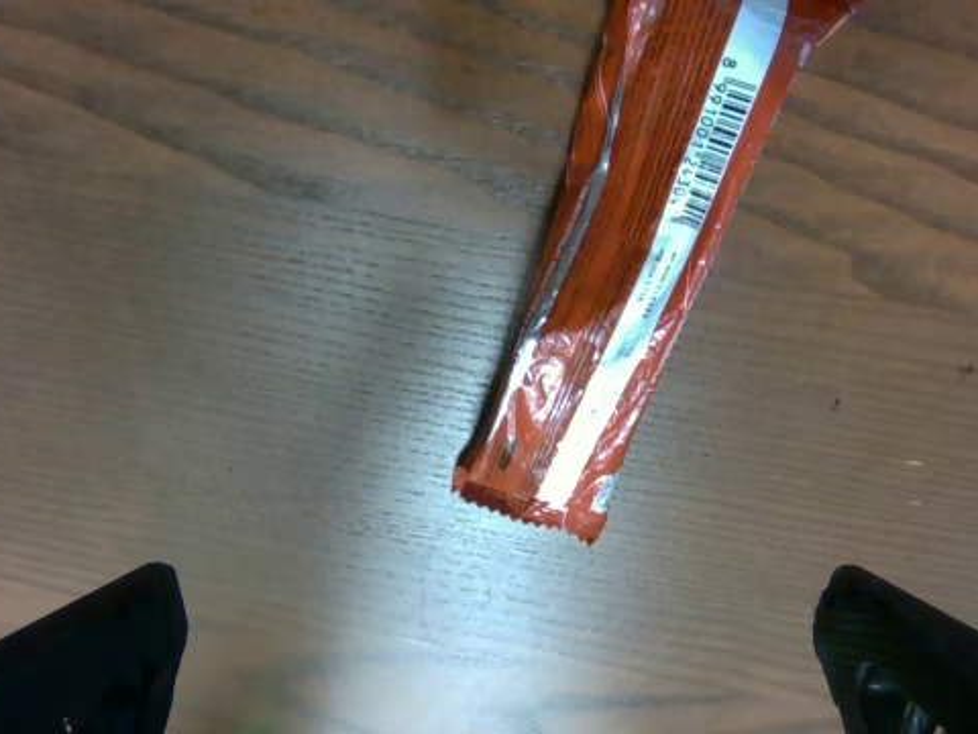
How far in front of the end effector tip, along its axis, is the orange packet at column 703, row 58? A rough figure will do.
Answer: 8 centimeters.
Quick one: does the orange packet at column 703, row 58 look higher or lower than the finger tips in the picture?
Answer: Higher.
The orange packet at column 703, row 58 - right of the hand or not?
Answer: Yes.
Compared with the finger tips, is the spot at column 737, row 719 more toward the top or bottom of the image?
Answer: Bottom.
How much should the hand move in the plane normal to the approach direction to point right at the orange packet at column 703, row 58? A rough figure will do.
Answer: 4 centimeters to the right, 7 centimeters up.
